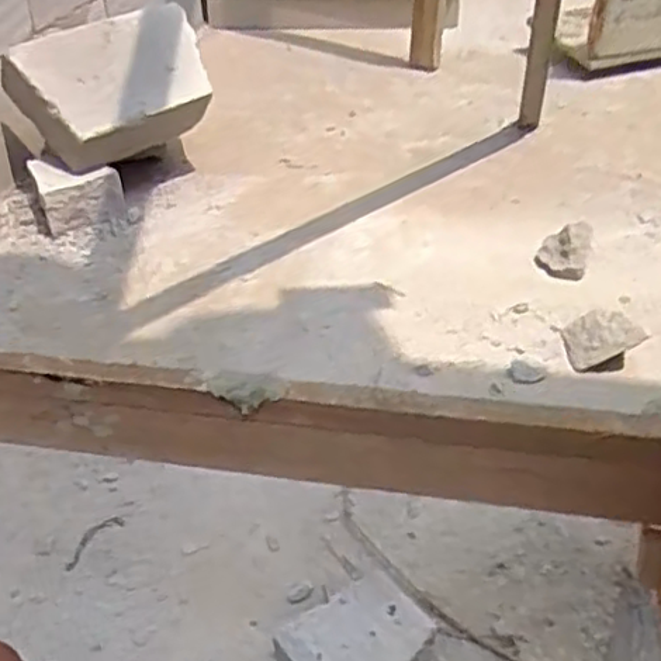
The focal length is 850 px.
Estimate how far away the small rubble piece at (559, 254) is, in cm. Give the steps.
Edge pixels: (570, 223), (570, 280)
Real size ~ 7.3 cm
Size in pixels = 280 - 223 = 57 px
Depth = focal length * real size / size in pixels = 850 * 7.3 / 57 = 108.9 cm
